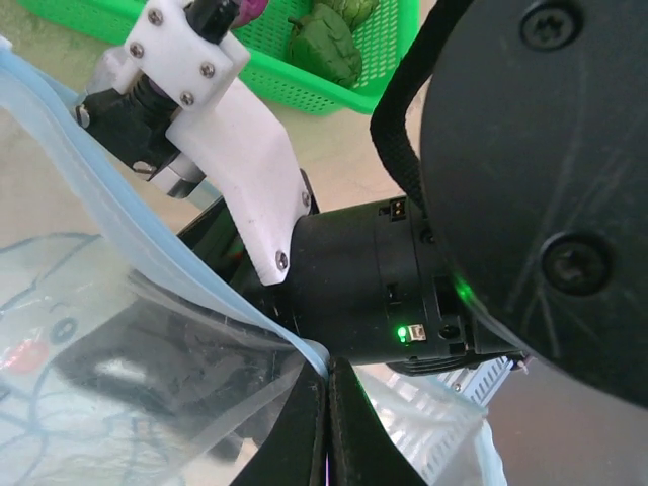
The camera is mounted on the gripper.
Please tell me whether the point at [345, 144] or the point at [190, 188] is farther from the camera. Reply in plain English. The point at [345, 144] sits farther back.
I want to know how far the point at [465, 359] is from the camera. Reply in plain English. Roughly 0.128 meters from the viewpoint.
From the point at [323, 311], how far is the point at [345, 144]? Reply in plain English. My estimate is 0.354 meters.
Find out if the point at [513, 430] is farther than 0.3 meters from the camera Yes
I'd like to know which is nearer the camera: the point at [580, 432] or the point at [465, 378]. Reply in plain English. The point at [465, 378] is closer to the camera.
